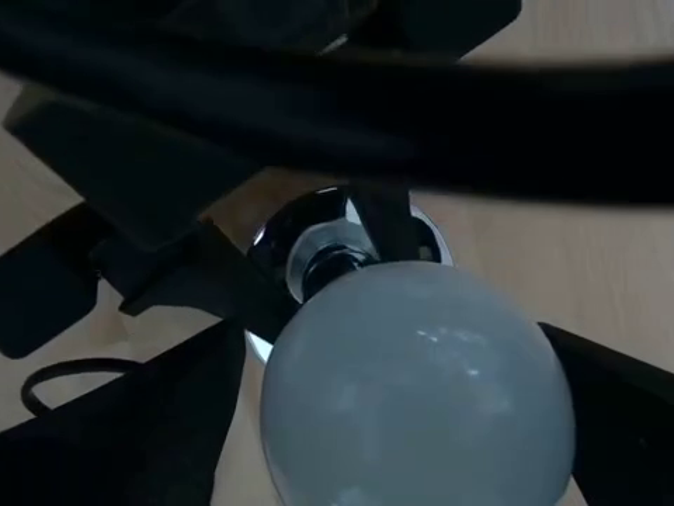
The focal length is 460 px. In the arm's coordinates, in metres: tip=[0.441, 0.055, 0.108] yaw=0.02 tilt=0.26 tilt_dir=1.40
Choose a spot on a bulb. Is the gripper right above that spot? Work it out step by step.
Bulb: pixel (419, 415)
Spot straight below the gripper: (386, 333)
Gap right in the image ~ 0.000 m
Gap up in the image ~ -0.003 m
Image right, in the arm's axes = (cos(yaw), sin(yaw)) = (cos(0.02), sin(0.02)) = (1.000, 0.020)
Image up, in the arm's axes = (-sin(yaw), cos(yaw)) = (-0.020, 1.000)
Move = gap right * image right + gap up * image up = 0.000 * (1.000, 0.020) + (-0.003) * (-0.020, 1.000) = (0.000, -0.003) m
New position = tip + move = (0.441, 0.055) + (0.000, -0.003) = (0.441, 0.052) m
Length of the move = sqrt(0.000**2 + (-0.003)**2) = 0.003 m
Lined up (within 0.02 m)? 0.003 < 0.02, so yes
